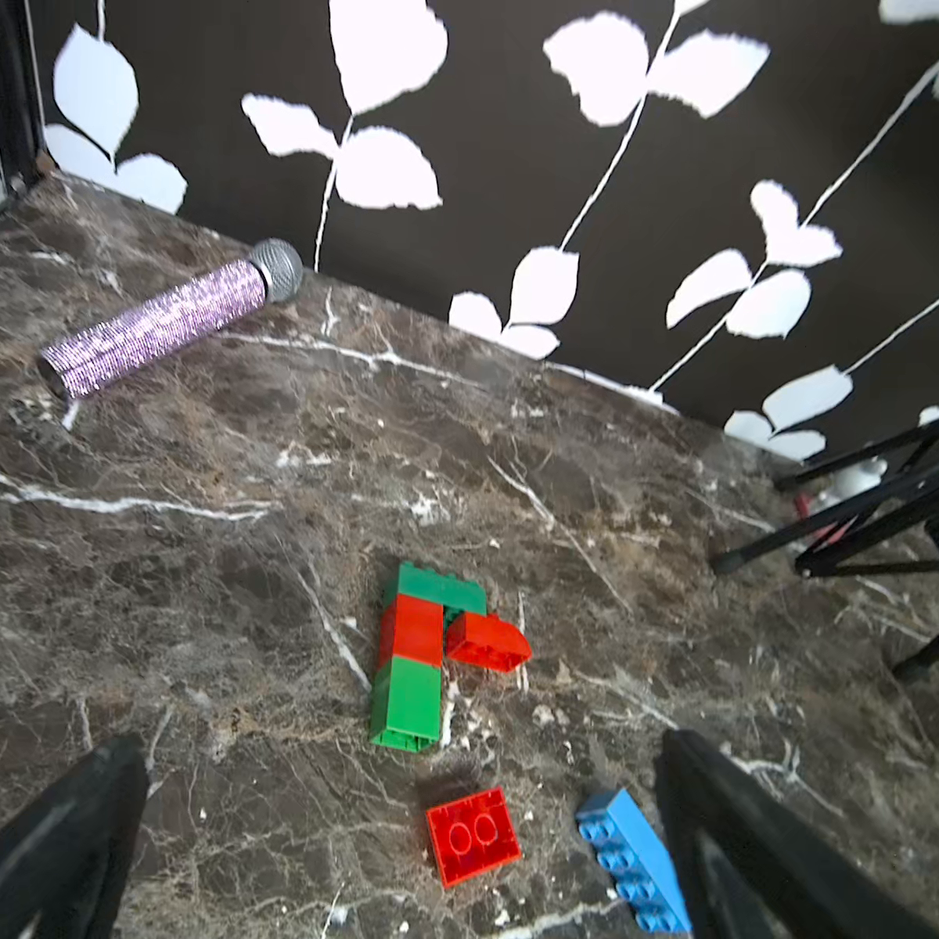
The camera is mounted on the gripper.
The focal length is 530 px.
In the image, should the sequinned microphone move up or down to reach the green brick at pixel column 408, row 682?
Down

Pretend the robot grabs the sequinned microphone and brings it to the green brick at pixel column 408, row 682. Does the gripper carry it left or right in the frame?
Right

